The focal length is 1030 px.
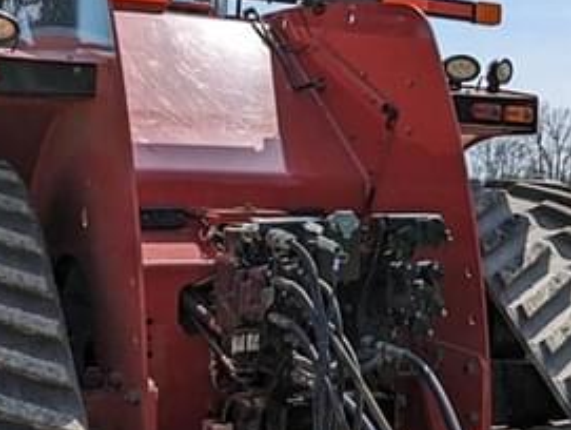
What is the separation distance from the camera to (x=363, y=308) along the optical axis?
2849 mm

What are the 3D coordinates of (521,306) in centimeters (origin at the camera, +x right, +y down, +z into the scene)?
(76, 29, 329)

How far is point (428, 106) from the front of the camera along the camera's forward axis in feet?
10.3

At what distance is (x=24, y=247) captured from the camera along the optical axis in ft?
8.50

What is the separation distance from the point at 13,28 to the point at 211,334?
101 cm

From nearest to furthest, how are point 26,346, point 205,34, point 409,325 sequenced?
point 26,346 → point 409,325 → point 205,34

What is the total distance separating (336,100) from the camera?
338cm

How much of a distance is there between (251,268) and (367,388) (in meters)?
0.42

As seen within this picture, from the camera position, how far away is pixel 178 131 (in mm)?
3080

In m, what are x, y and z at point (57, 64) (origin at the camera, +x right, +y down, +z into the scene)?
(-0.61, -0.40, 2.80)

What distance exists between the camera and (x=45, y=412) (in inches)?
88.1

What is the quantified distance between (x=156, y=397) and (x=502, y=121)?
1.78 meters

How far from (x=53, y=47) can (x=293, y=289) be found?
1.21 m

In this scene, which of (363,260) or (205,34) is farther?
(205,34)

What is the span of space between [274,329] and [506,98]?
1.61 meters

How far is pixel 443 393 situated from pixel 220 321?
0.65 metres

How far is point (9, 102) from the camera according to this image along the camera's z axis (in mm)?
2929

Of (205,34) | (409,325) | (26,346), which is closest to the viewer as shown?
(26,346)

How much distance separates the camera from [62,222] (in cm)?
316

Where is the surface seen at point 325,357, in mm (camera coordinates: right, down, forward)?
(96, 341, 2457)

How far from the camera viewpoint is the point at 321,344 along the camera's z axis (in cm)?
246

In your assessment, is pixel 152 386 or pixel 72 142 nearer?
pixel 152 386
